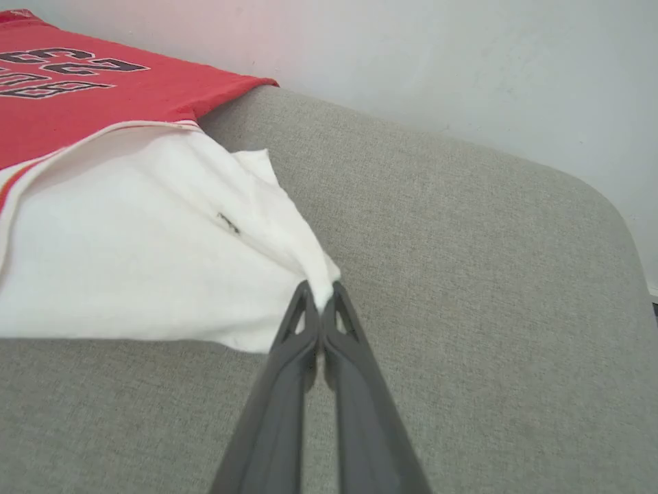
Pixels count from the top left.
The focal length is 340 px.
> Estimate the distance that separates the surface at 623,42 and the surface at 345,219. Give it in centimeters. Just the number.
36.3
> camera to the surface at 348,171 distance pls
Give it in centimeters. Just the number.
29.7
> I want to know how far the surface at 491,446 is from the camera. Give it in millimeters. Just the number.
187
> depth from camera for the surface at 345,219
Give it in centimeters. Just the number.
26.1
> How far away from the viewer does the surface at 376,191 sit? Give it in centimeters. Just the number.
28.6
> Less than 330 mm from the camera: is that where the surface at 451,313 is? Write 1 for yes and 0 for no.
1
